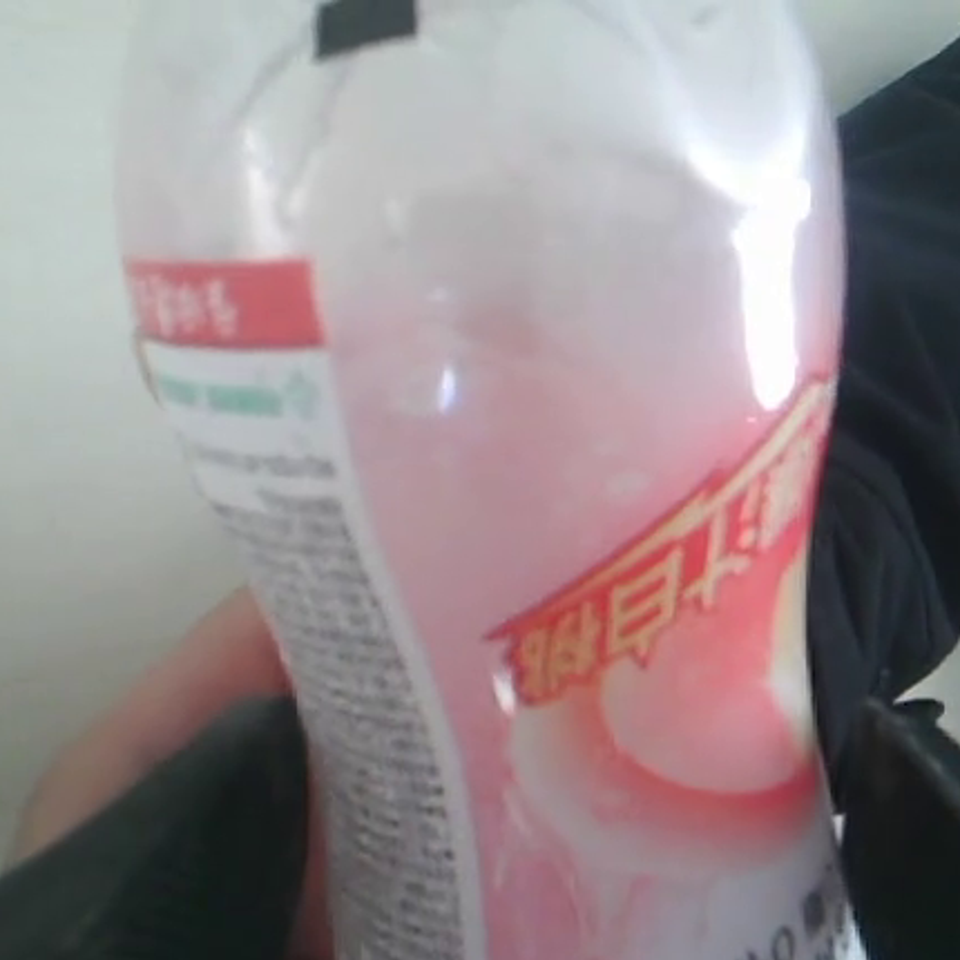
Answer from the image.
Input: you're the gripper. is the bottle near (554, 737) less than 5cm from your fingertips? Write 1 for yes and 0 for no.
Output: 1
